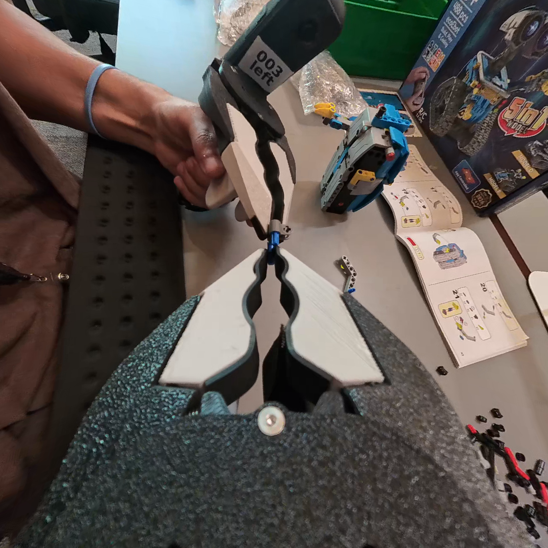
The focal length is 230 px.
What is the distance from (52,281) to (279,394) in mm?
257

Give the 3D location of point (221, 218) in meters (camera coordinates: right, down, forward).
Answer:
(-0.066, -0.070, 0.291)

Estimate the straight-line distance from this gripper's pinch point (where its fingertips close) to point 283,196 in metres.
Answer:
0.043

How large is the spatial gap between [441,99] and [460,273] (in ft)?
1.053

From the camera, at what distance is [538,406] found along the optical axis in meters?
0.280

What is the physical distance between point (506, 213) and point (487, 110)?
17.7 cm

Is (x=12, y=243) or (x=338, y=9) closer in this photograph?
(x=338, y=9)

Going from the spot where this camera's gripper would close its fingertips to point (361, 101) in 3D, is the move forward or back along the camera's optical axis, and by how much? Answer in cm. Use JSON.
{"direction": "forward", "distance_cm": 24.7}

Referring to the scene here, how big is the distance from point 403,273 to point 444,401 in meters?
0.292

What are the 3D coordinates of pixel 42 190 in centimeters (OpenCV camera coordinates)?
(-24.8, -9.0, 24.6)

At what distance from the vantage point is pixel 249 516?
0.128ft

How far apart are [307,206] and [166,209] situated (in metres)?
0.184

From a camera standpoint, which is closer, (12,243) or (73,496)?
(73,496)

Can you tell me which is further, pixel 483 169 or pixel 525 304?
pixel 483 169

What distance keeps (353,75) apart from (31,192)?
0.582 metres

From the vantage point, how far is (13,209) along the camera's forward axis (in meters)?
0.228

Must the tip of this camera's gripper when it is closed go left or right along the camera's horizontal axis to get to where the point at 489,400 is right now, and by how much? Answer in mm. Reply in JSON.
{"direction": "right", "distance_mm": 255}

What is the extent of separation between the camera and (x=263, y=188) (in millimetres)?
150

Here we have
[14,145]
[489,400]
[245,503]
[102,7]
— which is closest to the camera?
[245,503]

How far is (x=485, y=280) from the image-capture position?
1.083 feet

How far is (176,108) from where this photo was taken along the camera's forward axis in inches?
7.93

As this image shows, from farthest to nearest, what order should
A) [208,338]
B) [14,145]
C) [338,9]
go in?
[14,145]
[338,9]
[208,338]

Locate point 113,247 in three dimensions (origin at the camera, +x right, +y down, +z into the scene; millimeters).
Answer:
(-161, -26, 229)

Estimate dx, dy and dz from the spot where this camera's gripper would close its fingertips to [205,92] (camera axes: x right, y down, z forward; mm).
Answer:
(-47, -110, 6)

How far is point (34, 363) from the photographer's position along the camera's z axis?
21.5cm

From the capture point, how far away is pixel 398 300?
0.977 feet

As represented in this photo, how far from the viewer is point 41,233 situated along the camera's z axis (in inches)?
9.72
